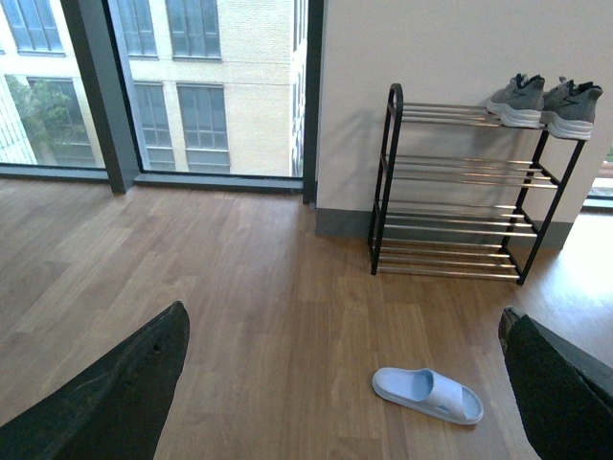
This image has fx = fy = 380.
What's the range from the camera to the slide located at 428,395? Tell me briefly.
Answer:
Approximately 29.4 inches.
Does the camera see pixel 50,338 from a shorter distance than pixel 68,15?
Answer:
yes
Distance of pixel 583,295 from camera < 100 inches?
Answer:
yes
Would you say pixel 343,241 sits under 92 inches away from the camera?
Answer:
yes
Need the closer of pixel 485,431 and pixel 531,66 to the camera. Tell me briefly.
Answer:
Pixel 485,431, by the look of it.
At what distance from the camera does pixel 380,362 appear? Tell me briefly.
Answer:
About 34.3 inches.
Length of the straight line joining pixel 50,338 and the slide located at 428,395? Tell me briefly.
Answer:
Straight line: 35.1 inches.
